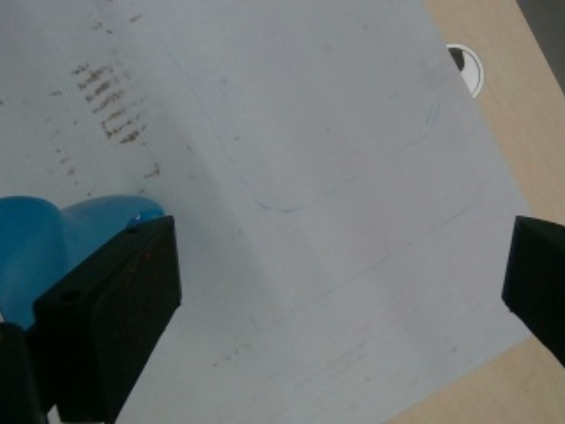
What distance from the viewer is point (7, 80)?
31.5 cm

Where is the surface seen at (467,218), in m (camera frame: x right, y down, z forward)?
(0.159, 0.005, 0.321)

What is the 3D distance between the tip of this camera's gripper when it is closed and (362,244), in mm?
217

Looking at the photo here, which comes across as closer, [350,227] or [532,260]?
[532,260]

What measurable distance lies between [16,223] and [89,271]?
11.3cm

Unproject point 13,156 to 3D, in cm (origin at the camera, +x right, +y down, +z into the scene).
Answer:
(-21.4, -4.4, 31.7)

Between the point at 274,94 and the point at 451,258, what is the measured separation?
20.4cm

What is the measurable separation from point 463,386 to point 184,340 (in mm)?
250

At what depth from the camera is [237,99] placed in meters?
0.317

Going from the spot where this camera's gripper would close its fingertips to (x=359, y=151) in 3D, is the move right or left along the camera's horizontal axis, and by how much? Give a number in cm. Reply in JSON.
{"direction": "right", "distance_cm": 4.9}

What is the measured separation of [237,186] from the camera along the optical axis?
12.55 inches

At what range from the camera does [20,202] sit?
0.551 ft

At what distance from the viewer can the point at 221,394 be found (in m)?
0.324

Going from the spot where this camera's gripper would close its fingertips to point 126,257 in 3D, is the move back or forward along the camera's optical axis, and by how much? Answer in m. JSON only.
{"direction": "back", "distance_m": 0.035}

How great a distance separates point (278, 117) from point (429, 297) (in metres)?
0.200

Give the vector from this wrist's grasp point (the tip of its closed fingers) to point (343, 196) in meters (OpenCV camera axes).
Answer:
(0.036, -0.019, 0.208)

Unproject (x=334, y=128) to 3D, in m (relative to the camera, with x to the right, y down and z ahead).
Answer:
(0.044, -0.070, 0.318)

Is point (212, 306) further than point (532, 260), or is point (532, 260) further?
point (212, 306)

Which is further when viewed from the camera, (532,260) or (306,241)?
(306,241)

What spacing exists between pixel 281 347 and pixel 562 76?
117.4cm

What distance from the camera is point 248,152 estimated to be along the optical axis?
318 millimetres

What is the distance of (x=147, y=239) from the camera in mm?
84

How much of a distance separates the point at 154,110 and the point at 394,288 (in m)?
0.248

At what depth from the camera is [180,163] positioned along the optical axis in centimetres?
31.8

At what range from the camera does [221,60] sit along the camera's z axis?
1.035ft
